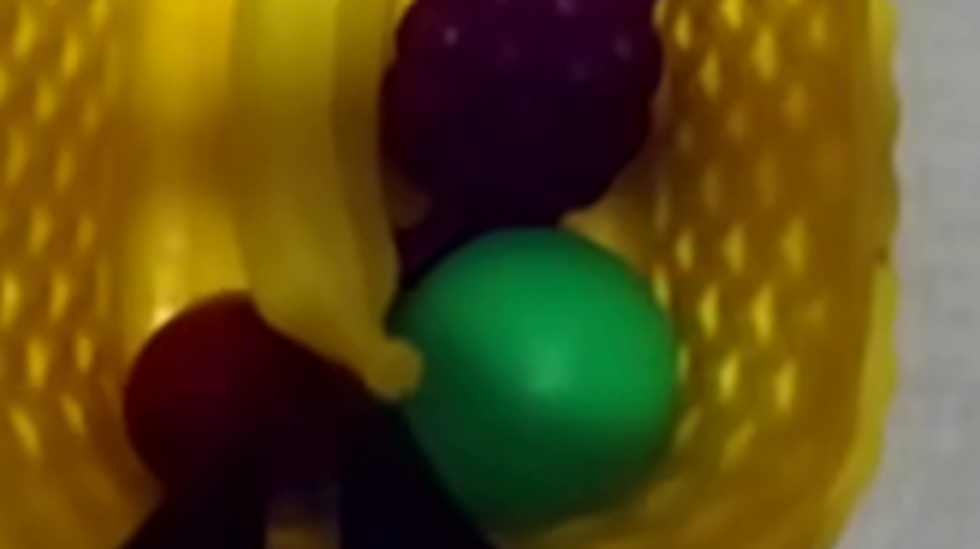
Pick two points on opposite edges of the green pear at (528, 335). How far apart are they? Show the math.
True span ~ 6.3 cm
Edges: (495, 235), (587, 511)
Apparent span = sqrt((587 - 495)**2 + (511 - 235)**2) = 291 px
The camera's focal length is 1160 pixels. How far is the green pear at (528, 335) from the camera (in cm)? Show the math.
Depth = focal length * true span / apparent span = 1160 * 6.3 / 291 = 25.1 cm
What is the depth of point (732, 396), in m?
0.241
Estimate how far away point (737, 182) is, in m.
0.251
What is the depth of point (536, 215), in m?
0.262
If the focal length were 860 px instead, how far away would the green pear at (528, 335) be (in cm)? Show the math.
Depth = focal length * true span / apparent span = 860 * 6.3 / 291 = 18.6 cm
